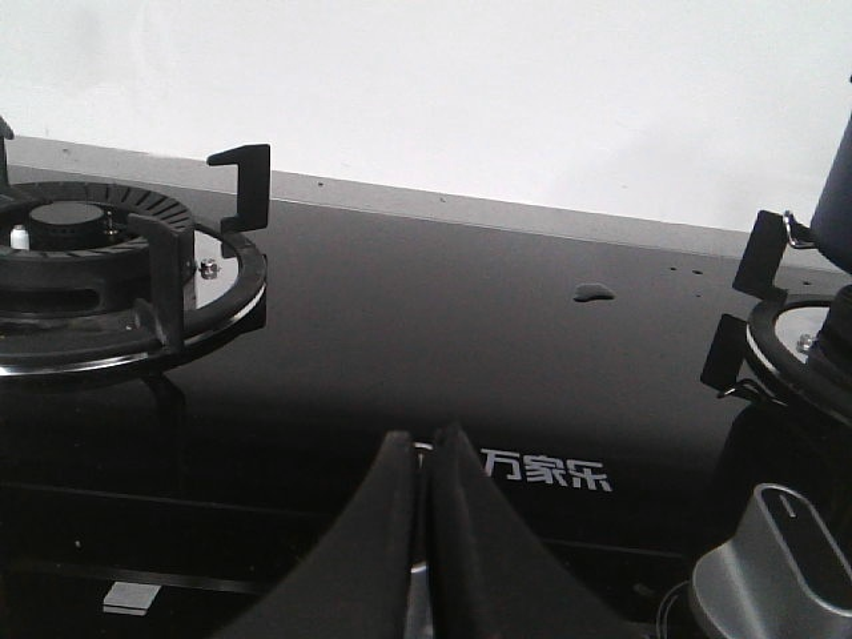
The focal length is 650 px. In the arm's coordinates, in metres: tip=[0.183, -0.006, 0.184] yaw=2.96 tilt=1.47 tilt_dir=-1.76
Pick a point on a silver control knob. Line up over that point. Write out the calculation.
Silver control knob: at (772, 574)
Where the gripper would land: below the image
Offset right in the image ≈ 0.091 m
Offset up in the image ≈ 0.026 m
Image right, in the arm's axes = (cos(yaw), sin(yaw)) = (cos(2.96), sin(2.96)) = (-0.984, 0.181)
Image up, in the arm's axes = (-sin(yaw), cos(yaw)) = (-0.181, -0.984)
Move = offset right × image right + offset up × image up = 0.091 × (-0.984, 0.181) + 0.026 × (-0.181, -0.984) = (-0.094, -0.009) m
Target = tip + move = (0.183, -0.006) + (-0.094, -0.009) = (0.089, -0.015) m
Length of the move = √((-0.094)² + (-0.009)²) = 0.094 m
Lined up before the move (within 0.02 m)? 0.094 ≥ 0.02, so no
